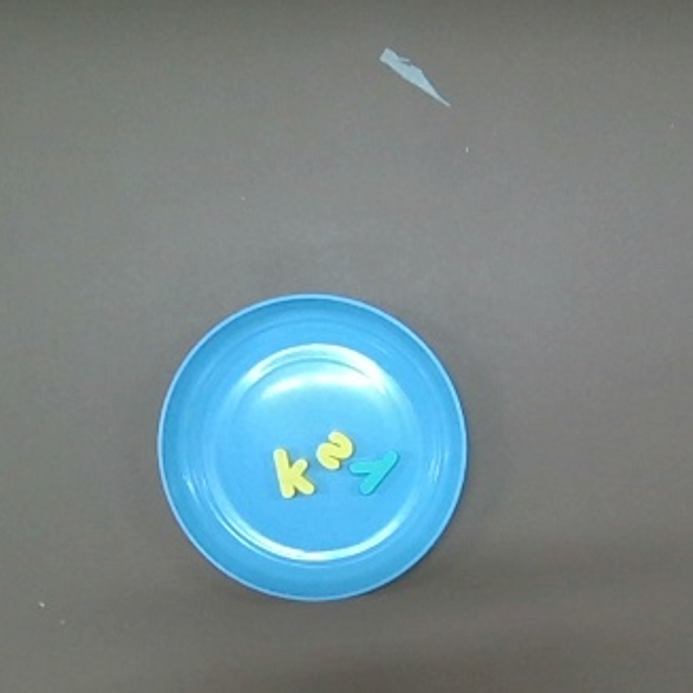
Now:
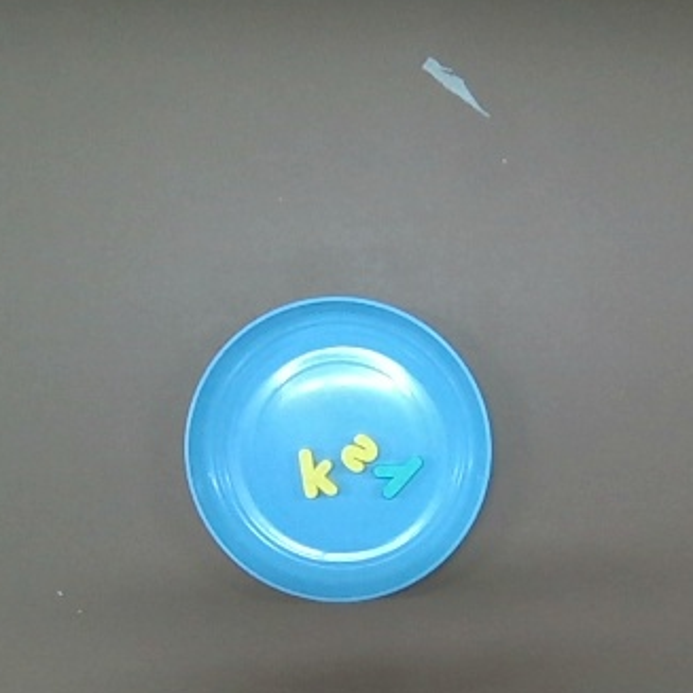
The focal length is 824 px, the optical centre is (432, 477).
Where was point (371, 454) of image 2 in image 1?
[347, 451]
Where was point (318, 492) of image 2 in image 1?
[295, 492]
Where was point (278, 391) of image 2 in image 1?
[250, 391]
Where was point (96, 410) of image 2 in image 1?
[69, 419]
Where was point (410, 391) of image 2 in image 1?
[382, 385]
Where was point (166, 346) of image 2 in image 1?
[136, 352]
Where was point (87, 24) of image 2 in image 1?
[41, 31]
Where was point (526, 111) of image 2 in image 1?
[486, 98]
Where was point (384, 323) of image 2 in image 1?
[353, 318]
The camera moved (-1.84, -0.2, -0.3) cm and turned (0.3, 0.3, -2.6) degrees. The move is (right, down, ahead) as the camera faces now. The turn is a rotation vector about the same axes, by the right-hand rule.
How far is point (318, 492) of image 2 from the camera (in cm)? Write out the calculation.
Match in image 1: (295, 492)
Lens distortion: small
Corrected for the turn = (295, 492) rotated by (-0.3, -0.3, 2.6) degrees = (290, 490)
Parallax in x = 290 - 318 = -28 px
Pixels from centre = 290 - 432 = -142 px
Depth = (focal length · move right - pixels from centre · move ahead) / parallax = (824 · (-1.84) - (-142) · (-0.3)) / (-28) = (-1516.16 - 42.6) / (-28) = -1558.76 / (-28) = 55.7 cm
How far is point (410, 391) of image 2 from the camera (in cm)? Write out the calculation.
Match in image 1: (382, 385)
Lens distortion: small
Corrected for the turn = (382, 385) rotated by (-0.3, -0.3, 2.6) degrees = (382, 387)
Parallax in x = 382 - 410 = -28 px
Pixels from centre = 382 - 432 = -50 px
Depth = (focal length · move right - pixels from centre · move ahead) / parallax = (824 · (-1.84) - (-50) · (-0.3)) / (-28) = (-1516.16 - 15) / (-28) = -1531.16 / (-28) = 54.7 cm
